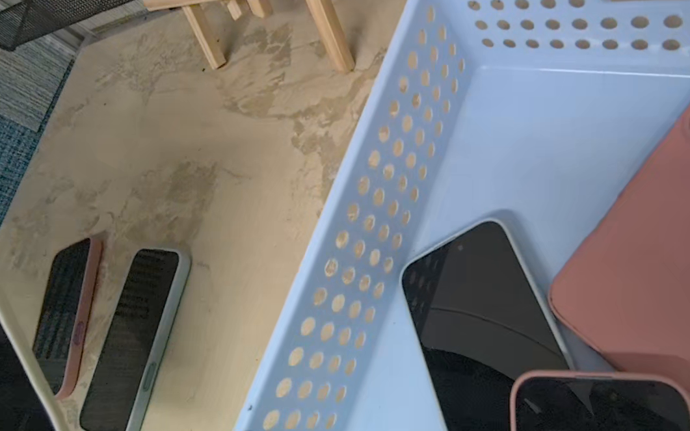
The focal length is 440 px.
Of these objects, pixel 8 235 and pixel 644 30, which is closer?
pixel 644 30

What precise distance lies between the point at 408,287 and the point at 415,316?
0.02 m

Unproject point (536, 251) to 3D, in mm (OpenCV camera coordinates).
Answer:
(110, 19, 238)

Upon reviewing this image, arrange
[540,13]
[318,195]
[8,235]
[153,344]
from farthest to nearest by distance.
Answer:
[8,235] → [153,344] → [318,195] → [540,13]

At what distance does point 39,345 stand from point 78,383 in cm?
7.8

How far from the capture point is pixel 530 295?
0.733 feet

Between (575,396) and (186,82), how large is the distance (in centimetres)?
50.1

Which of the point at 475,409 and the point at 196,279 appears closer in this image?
the point at 475,409

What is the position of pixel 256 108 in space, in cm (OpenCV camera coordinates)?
(-8.2, -9.7, 44.2)

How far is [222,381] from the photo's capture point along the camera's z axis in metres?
0.34

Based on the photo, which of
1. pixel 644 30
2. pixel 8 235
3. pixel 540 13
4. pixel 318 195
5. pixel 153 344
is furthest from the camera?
pixel 8 235

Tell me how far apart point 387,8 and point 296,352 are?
291 mm

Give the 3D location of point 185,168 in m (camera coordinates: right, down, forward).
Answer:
(-0.159, -0.045, 0.474)

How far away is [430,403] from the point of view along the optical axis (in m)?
0.25

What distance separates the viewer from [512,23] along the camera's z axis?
0.25 meters

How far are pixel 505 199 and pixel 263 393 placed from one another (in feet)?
0.55

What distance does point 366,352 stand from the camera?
26.7 cm

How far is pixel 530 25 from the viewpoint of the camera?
24.7cm

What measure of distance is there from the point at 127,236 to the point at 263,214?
7.41 inches

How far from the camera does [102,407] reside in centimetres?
39.4

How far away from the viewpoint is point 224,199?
42.1 cm

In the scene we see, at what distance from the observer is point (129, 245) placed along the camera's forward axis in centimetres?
48.1

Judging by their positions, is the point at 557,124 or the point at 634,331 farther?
the point at 557,124
